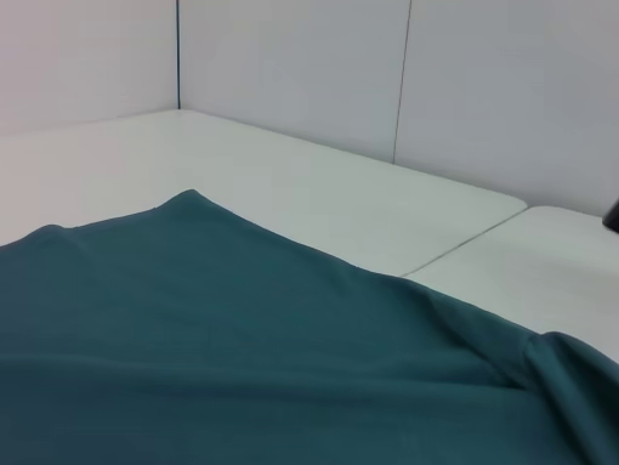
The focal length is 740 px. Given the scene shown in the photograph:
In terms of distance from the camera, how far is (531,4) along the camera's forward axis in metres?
0.806

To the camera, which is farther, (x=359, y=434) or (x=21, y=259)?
(x=21, y=259)

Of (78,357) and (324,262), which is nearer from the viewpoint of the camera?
(78,357)

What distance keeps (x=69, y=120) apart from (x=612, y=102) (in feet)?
2.251

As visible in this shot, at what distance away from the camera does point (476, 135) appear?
0.882 metres

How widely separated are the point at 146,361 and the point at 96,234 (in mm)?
222

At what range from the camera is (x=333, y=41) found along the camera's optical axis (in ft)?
3.184

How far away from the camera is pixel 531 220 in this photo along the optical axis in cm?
78.5

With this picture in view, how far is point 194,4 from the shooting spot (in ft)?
3.596

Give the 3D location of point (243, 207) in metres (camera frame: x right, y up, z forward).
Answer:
(-0.069, 0.027, 0.770)

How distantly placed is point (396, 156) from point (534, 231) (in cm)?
25.4

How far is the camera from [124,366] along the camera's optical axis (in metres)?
0.458

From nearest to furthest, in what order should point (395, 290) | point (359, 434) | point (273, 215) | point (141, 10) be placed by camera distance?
1. point (359, 434)
2. point (395, 290)
3. point (273, 215)
4. point (141, 10)

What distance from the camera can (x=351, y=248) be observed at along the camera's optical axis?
683 millimetres

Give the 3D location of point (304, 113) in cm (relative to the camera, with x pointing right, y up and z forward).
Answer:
(-0.8, 16.6, 102.9)

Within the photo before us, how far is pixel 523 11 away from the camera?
81.2 centimetres

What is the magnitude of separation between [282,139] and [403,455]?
2.234 feet

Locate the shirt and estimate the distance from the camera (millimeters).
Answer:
(165, 344), 497 millimeters
